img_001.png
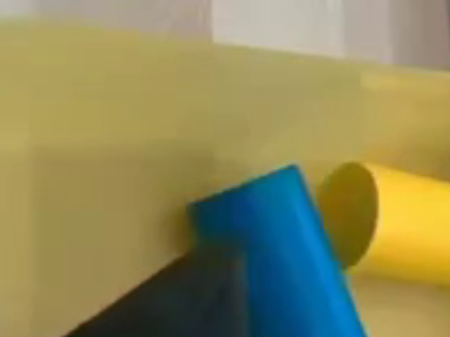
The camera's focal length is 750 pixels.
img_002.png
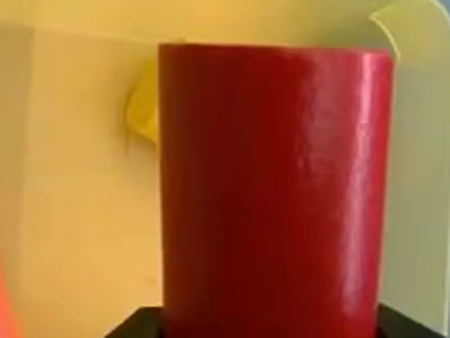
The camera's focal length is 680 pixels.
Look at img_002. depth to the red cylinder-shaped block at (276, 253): 80mm
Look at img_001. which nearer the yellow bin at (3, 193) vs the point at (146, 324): The point at (146, 324)
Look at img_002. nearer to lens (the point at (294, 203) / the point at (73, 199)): The point at (294, 203)
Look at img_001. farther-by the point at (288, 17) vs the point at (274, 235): 43mm
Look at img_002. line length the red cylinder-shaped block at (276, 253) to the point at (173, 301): 17mm
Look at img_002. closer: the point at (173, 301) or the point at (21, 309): The point at (173, 301)
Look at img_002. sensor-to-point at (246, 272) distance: 81mm
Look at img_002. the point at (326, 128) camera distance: 79mm
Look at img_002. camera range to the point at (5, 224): 191mm
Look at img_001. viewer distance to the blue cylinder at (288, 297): 178mm
